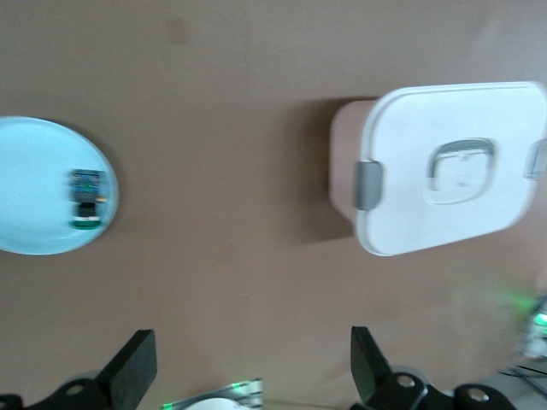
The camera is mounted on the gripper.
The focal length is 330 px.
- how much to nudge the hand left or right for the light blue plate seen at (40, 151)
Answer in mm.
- left 297 millimetres
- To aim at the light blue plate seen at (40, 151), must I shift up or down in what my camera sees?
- up
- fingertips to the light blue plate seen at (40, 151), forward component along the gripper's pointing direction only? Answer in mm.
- 273 millimetres
